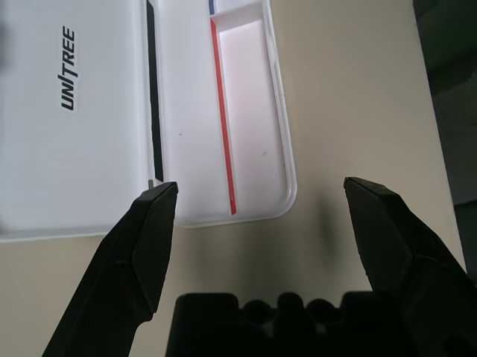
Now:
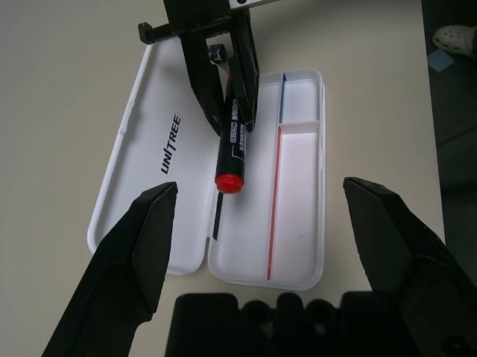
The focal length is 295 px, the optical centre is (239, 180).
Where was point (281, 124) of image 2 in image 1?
[213, 16]
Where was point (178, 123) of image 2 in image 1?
[72, 38]
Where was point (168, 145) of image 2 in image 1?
[65, 70]
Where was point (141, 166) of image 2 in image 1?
[28, 104]
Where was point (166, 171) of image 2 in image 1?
[71, 106]
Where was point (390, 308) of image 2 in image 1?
on the gripper
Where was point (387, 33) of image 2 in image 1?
out of view
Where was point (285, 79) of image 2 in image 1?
out of view
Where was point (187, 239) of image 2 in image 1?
[123, 187]
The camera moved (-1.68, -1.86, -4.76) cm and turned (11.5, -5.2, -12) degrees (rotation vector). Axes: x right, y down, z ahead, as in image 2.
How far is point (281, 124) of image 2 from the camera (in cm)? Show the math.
Same point in image 1: (213, 16)
Lens distortion: small
With the camera's turn undone = (213, 16) rotated by (-11.5, 5.2, 12) degrees = (267, 87)
Shift in y = 87 − 124 = -37 px
Pixels from centre = 87 − 180 = -93 px
Depth = (focal length × move down − pixels from centre × move ahead) ÷ shift = (295 × (-1.86) − (-93) × (-4.76)) ÷ (-37) = (-548.7 − 442.68) ÷ (-37) = -991.38 ÷ (-37) = 26.8 cm
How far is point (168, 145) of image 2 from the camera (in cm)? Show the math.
Same point in image 1: (65, 70)
Lens distortion: small
With the camera's turn undone = (65, 70) rotated by (-11.5, 5.2, 12) degrees = (126, 109)
Shift in x = 126 − 168 = -42 px
Pixels from centre = 126 − 239 = -113 px
Depth = (focal length × move right − pixels from centre × move ahead) ÷ shift = (295 × (-1.68) − (-113) × (-4.76)) ÷ (-42) = (-495.6 − 537.88) ÷ (-42) = -1033.48 ÷ (-42) = 24.6 cm
